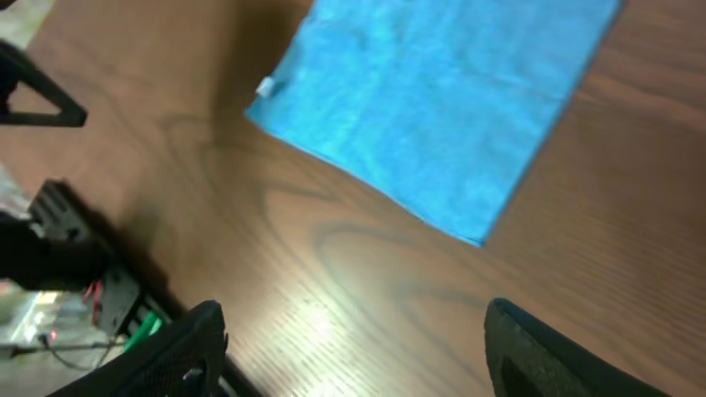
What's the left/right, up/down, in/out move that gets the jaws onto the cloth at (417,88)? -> Move the gripper 0.066 m to the right, 0.021 m up and 0.299 m forward.
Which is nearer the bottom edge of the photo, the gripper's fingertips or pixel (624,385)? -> Pixel (624,385) is nearer the bottom of the photo than the gripper's fingertips.
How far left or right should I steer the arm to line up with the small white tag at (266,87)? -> About 0.099 m to the left, I think.
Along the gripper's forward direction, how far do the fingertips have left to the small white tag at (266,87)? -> Approximately 0.356 m.
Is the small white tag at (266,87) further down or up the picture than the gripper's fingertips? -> The small white tag at (266,87) is further up in the picture.
